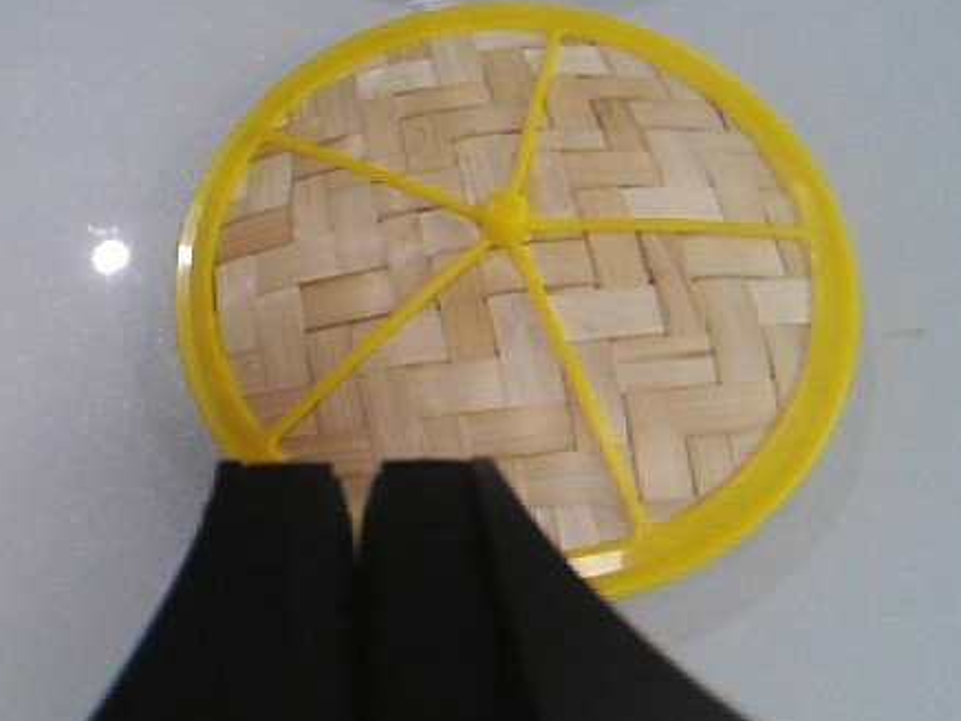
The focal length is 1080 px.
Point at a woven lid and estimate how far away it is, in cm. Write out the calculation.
Location: (519, 276)
Endpoints: (205, 175), (848, 384)
Apparent size = sqrt((848 - 205)**2 + (384 - 175)**2) = 676 px
True size ~ 22.1 cm
Depth = focal length * true size / apparent size = 1080 * 22.1 / 676 = 35.3 cm
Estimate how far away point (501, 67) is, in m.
0.391
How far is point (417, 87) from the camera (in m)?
0.388
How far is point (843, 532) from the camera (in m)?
0.333
